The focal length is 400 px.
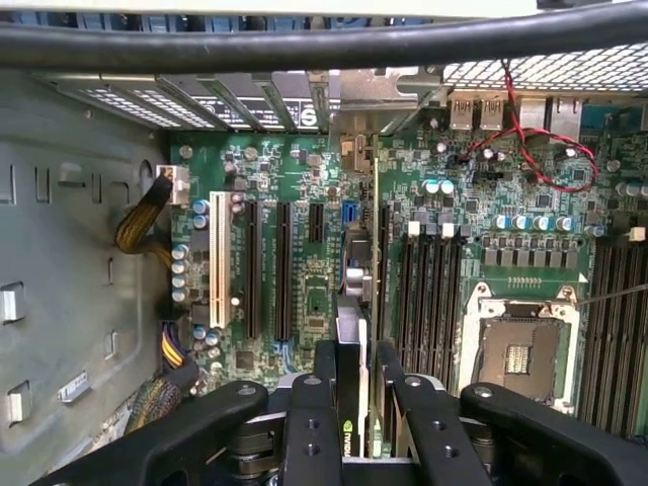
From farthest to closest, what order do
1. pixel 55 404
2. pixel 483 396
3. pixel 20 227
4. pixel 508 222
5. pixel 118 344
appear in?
pixel 508 222
pixel 118 344
pixel 55 404
pixel 20 227
pixel 483 396

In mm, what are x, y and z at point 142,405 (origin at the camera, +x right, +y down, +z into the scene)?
(-87, 76, 190)

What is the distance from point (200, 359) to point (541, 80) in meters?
0.26

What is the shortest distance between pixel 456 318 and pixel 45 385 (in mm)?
221

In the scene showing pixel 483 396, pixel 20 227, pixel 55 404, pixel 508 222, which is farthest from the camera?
pixel 508 222

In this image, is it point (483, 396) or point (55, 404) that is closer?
point (483, 396)

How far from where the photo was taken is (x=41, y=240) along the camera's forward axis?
15.5cm

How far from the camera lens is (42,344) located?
0.516ft

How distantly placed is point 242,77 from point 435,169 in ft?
0.48

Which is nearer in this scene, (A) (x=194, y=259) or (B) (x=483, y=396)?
(B) (x=483, y=396)

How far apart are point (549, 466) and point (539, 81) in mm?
179

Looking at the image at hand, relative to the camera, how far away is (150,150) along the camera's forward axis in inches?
9.53

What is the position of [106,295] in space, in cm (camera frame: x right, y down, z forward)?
(-11.1, 2.4, 20.3)

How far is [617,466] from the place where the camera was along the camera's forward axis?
0.238 ft

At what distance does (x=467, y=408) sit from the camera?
0.10m

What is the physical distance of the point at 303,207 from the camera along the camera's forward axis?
25.6 cm

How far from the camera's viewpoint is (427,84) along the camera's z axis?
140 mm

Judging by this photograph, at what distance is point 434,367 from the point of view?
261mm

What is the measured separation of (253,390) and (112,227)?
14.5 cm

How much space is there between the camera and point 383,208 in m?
0.24

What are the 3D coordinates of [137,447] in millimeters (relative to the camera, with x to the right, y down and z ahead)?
(-37, 40, 79)

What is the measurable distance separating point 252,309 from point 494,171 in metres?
0.18

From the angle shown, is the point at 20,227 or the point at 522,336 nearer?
the point at 20,227
